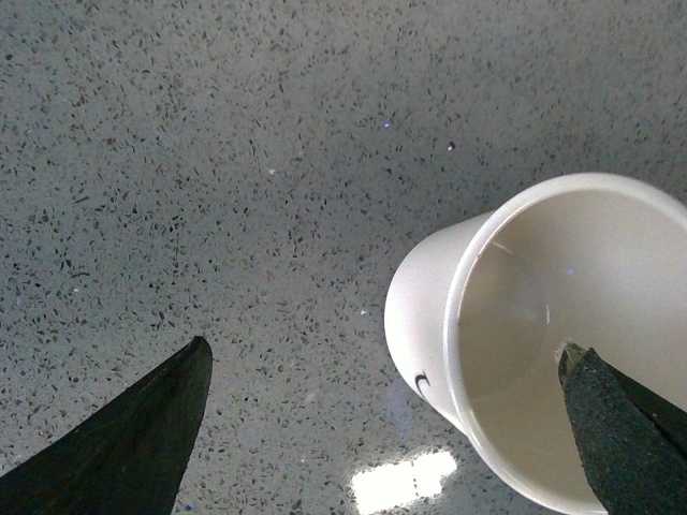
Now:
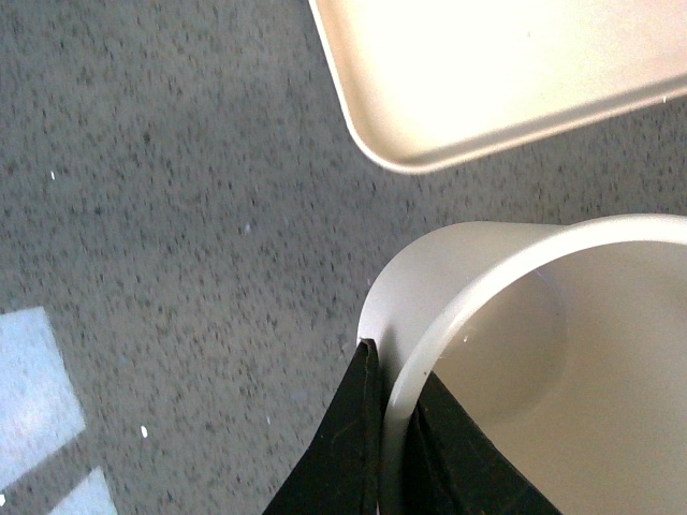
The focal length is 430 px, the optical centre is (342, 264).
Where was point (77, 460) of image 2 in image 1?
out of view
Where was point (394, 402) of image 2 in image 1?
on the gripper
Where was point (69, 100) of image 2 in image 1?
out of view
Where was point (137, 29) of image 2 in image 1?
out of view
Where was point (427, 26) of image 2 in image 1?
out of view
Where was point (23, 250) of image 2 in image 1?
out of view
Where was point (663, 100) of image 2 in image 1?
out of view
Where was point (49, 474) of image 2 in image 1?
out of view
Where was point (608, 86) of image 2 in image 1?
out of view
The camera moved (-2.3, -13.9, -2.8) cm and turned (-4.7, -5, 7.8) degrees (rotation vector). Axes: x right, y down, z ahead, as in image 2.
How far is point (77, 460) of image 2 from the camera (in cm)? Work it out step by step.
Match in image 1: out of view, so can't triangulate
Depth by eye ≈ 21.0 cm
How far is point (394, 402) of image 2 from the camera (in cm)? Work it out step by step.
Match in image 1: it moves with the camera, so can't triangulate
Depth by eye ≈ 7.5 cm
